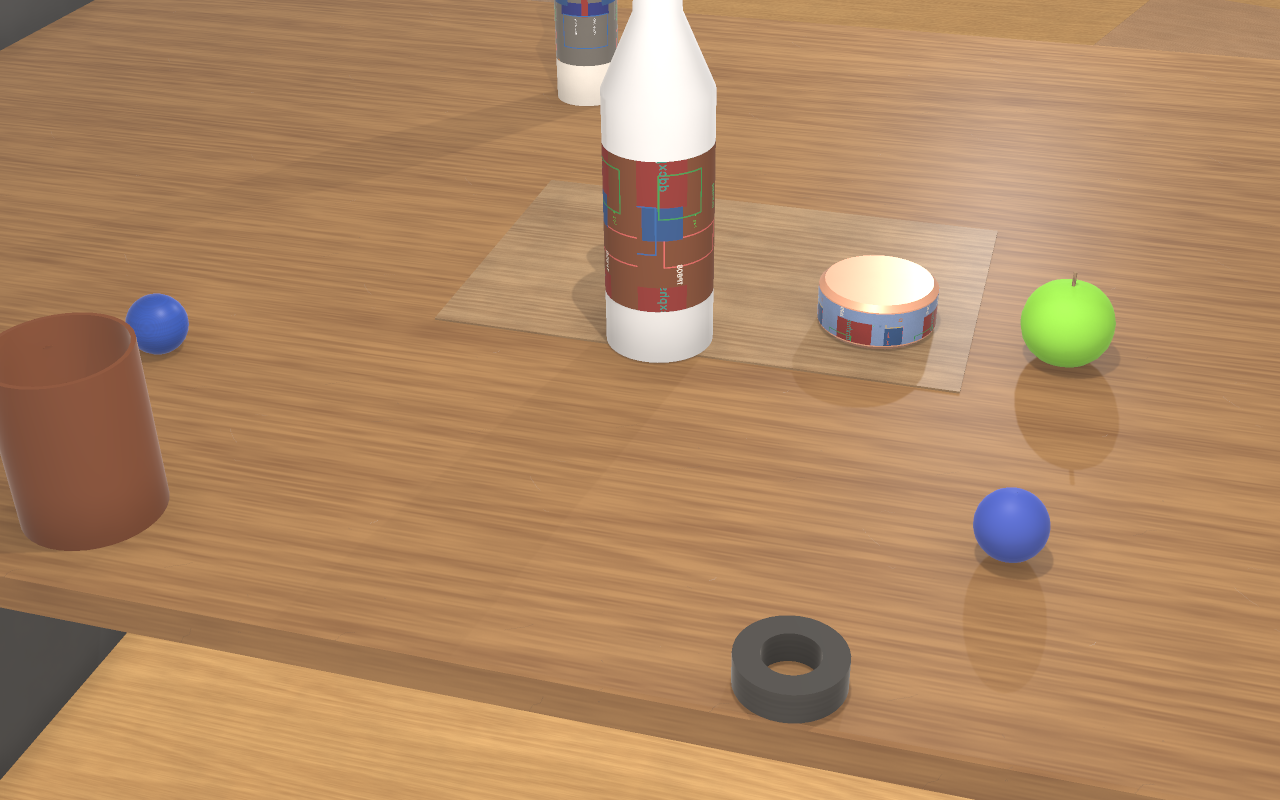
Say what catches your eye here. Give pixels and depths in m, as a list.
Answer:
- can (877, 302): 1.065 m
- mug (79, 432): 0.858 m

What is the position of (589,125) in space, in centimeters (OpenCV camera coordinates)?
(-4.7, -25.8, 144.1)

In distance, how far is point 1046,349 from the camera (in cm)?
103.7

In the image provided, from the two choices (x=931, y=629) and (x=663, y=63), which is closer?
(x=931, y=629)

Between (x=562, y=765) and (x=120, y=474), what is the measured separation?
3.408 ft

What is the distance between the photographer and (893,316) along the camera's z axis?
1062mm

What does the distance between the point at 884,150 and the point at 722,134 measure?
15.0 cm

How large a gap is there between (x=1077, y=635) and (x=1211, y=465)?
0.655 ft

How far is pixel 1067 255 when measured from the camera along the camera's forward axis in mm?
1203

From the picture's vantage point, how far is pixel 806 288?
3.800ft

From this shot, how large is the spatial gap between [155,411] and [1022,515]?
1.856 feet

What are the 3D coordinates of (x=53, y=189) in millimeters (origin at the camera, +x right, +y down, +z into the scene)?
(-509, -183, 1332)

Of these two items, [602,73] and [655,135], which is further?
[602,73]

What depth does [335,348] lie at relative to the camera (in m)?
1.093

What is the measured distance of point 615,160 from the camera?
3.285 feet

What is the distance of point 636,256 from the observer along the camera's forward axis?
1028 millimetres

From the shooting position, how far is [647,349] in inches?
41.87

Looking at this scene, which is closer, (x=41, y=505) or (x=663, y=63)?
(x=41, y=505)
